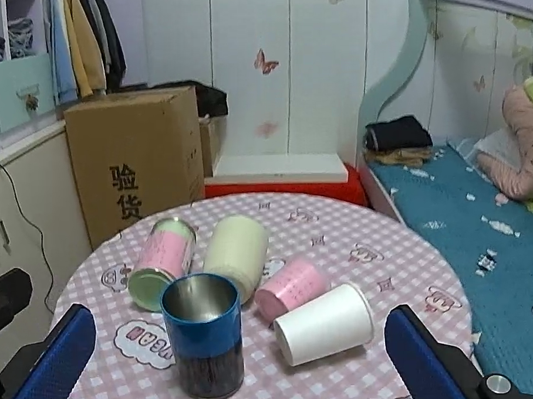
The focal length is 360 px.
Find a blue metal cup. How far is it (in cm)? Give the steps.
Location: (200, 306)
Edges: (170, 339), (241, 335)
Span in pixels = √((241 − 170)² + (339 − 335)²) = 71 px
Actual span ≈ 5.9 cm
Distance from the camera = focal length × actual span ÷ span in pixels = 360 × 5.9 ÷ 71 = 29.9 cm
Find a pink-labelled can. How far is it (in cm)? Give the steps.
Location: (297, 282)
Edges: (256, 304), (319, 270)
Span in pixels = √((319 − 256)² + (304 − 270)²) = 72 px
Actual span ≈ 8.2 cm
Distance from the camera = focal length × actual span ÷ span in pixels = 360 × 8.2 ÷ 72 = 41.0 cm
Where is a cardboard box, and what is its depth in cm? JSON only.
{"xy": [135, 147], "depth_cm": 122.7}
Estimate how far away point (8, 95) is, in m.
1.025
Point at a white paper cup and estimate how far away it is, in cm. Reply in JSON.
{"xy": [330, 324], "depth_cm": 33.3}
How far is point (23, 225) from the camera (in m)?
1.014
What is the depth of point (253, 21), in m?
1.651
